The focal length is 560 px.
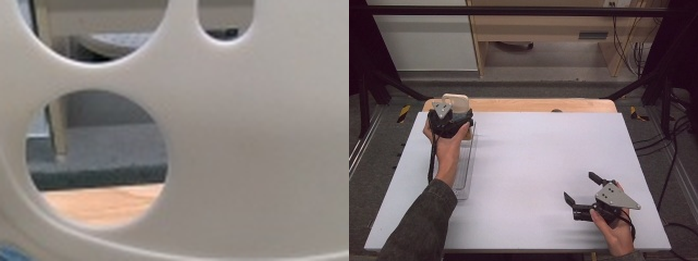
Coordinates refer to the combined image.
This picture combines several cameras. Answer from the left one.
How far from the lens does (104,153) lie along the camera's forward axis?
1557 mm

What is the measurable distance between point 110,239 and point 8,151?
0.055 ft

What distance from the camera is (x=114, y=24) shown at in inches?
52.50

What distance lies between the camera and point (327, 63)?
67 millimetres

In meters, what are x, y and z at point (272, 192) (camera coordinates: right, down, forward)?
(0.013, 0.008, 0.072)

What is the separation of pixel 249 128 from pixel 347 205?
1.7 centimetres

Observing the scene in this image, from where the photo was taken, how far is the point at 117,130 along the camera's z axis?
165.4cm

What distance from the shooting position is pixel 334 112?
6.9 cm

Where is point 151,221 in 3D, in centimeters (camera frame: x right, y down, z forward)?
(-0.3, 1.2, 7.2)

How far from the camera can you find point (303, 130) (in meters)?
0.069

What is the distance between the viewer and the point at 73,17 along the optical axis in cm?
130.5

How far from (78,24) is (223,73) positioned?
4.244ft

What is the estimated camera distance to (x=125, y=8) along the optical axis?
1315 mm
